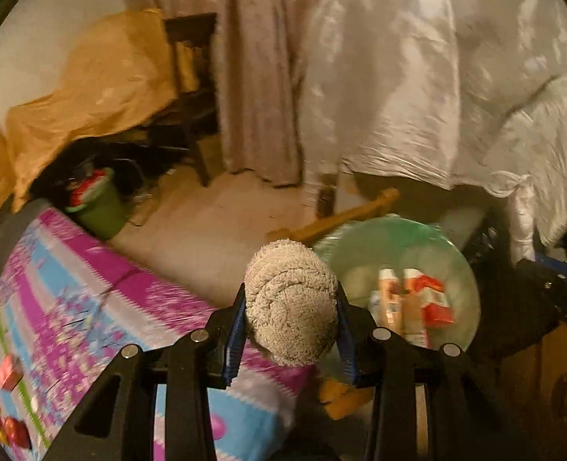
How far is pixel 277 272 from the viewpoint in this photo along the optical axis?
105 millimetres

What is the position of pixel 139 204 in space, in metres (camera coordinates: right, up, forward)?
(-0.899, 0.163, 1.292)

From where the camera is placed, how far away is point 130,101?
3.130ft

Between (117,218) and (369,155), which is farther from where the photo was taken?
(117,218)

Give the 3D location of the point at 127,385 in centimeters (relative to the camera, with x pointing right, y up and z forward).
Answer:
(-4.5, -4.4, 4.7)

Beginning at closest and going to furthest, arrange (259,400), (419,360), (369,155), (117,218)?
(419,360) → (259,400) → (369,155) → (117,218)

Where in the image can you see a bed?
[75, 287]

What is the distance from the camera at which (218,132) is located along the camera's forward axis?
129.5cm

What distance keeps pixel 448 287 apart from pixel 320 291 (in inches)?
14.23

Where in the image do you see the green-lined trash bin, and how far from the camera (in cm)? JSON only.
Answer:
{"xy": [461, 271], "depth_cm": 30.6}

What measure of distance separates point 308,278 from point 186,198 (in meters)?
1.366

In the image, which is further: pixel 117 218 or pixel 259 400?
pixel 117 218

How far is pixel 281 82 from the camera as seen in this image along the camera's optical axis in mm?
960

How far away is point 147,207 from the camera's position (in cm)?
128.3

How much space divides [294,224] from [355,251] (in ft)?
2.526

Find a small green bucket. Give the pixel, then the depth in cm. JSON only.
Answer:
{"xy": [98, 205], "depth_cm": 98.6}

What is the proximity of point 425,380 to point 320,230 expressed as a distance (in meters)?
0.330

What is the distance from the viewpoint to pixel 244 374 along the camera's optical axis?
0.829ft

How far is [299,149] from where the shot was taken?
1178 mm

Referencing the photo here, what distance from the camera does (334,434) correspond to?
0.543 m
